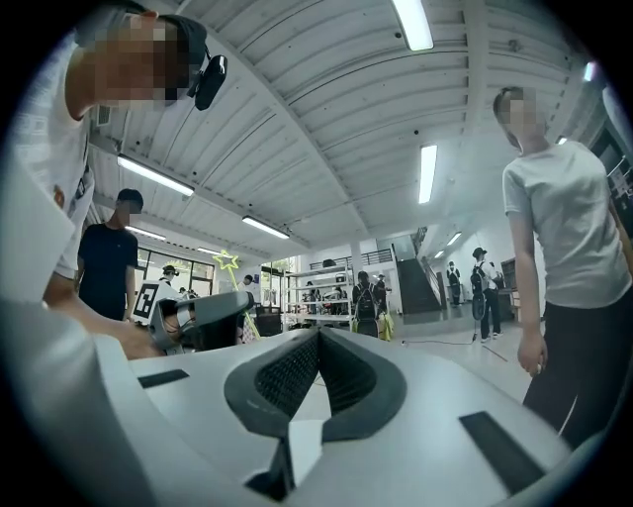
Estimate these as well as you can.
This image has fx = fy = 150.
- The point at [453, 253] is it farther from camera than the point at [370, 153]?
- yes
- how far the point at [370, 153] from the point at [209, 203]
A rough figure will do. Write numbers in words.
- two hundred eighty-nine centimetres
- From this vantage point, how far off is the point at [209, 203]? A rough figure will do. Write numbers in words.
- two hundred thirty-four centimetres
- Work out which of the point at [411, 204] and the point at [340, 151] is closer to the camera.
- the point at [340, 151]
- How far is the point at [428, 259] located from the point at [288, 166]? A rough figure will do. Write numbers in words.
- five hundred thirty-seven centimetres
